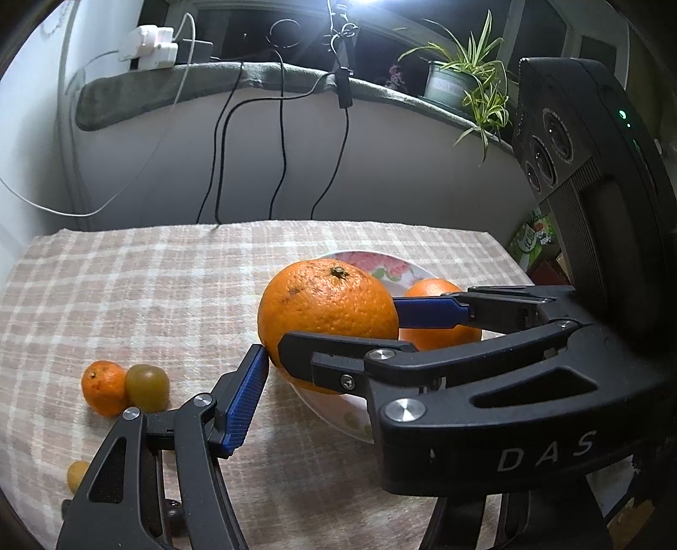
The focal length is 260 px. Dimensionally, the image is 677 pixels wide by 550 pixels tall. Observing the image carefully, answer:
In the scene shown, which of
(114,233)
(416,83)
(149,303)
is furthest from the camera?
(416,83)

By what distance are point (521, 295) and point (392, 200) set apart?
0.435m

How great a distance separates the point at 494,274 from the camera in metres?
0.350

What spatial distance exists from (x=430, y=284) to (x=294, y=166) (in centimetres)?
31.8

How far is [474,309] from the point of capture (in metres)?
0.122

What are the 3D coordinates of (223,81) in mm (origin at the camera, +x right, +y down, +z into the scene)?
(-154, -280, 260)

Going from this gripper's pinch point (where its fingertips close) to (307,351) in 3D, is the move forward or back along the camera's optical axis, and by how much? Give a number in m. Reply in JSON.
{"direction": "back", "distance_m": 0.042}

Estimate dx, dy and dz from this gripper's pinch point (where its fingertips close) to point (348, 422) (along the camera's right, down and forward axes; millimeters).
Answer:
(9, 47, 4)

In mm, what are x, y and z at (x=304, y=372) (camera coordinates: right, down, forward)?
(-11, 34, 92)

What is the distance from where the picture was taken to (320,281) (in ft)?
0.365

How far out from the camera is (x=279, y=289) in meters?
0.112

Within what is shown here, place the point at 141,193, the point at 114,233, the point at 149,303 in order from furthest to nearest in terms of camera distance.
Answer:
the point at 141,193, the point at 114,233, the point at 149,303

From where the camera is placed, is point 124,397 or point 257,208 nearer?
point 124,397

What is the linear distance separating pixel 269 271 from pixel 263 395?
124mm

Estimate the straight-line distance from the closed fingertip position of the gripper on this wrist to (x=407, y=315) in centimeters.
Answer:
4.7

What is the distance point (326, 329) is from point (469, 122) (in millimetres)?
539

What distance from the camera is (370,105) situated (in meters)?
0.352

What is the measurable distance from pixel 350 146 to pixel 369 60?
81.4cm

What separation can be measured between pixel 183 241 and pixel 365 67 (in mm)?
1072

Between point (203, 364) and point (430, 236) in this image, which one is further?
point (430, 236)

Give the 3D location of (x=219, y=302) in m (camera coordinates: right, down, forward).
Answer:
(-0.097, 0.019, 0.207)

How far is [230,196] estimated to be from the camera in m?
0.399

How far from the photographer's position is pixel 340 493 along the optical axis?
120 millimetres

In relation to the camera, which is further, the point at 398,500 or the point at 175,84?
the point at 175,84

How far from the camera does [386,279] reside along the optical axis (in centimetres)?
24.6

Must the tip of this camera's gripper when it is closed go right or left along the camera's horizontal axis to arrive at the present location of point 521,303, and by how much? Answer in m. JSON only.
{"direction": "right", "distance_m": 0.083}

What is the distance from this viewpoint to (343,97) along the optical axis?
31.4 cm
